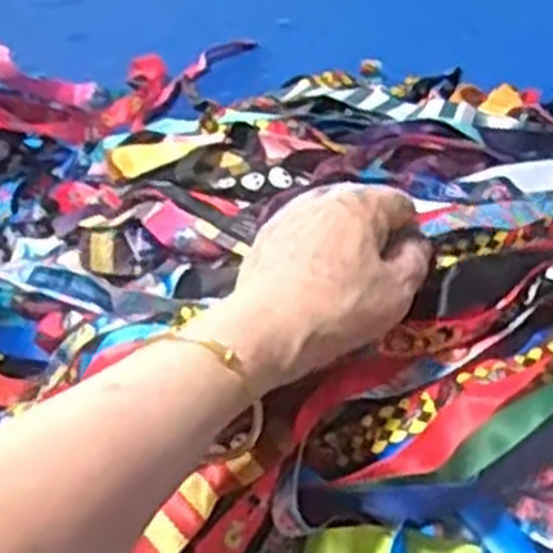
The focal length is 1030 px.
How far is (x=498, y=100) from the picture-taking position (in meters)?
0.755

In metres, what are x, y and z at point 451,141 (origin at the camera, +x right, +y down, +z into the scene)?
(0.115, -0.089, 0.674)

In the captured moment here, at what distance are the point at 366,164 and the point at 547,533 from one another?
255 millimetres

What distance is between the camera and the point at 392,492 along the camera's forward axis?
1.713 feet

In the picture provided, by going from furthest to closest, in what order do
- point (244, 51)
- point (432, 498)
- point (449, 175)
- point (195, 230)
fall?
1. point (244, 51)
2. point (449, 175)
3. point (195, 230)
4. point (432, 498)

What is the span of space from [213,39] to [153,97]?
15.0cm

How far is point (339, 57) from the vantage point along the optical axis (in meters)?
1.060

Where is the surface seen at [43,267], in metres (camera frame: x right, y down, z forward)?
(-0.136, -0.005, 0.611)

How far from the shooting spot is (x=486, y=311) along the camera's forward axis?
1.804 ft

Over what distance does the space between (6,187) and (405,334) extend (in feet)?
1.263

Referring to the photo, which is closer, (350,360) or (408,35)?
(350,360)

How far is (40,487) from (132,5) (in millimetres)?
878

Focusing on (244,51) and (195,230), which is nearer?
(195,230)

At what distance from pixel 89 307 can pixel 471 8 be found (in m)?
0.681

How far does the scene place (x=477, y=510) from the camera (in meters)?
0.547

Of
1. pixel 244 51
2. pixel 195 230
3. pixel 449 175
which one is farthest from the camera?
pixel 244 51

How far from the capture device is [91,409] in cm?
39.9

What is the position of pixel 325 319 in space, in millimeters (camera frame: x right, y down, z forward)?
(22, 20, 467)

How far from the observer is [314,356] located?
18.74 inches

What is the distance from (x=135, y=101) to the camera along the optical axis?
0.950 m

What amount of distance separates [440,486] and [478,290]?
110mm

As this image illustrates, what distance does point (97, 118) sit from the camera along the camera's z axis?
0.911 metres
